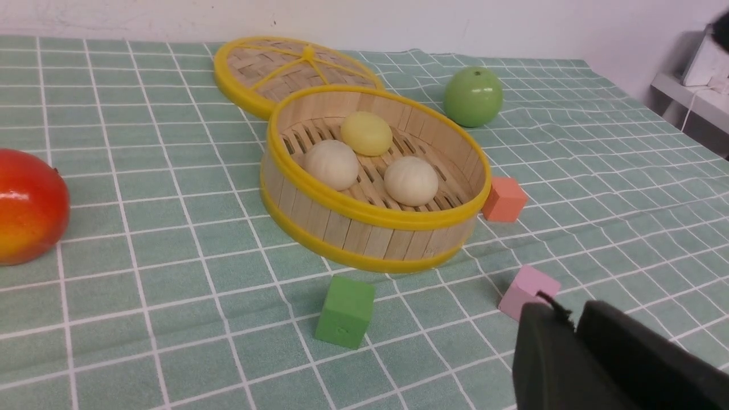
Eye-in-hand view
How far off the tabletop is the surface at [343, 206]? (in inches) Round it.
2 inches
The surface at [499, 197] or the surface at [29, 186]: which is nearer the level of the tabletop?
the surface at [499, 197]
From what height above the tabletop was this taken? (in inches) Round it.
12 inches
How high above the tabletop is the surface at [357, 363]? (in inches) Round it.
0 inches
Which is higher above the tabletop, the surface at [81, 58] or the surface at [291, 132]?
the surface at [291, 132]
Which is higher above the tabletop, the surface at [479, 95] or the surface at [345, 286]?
the surface at [479, 95]
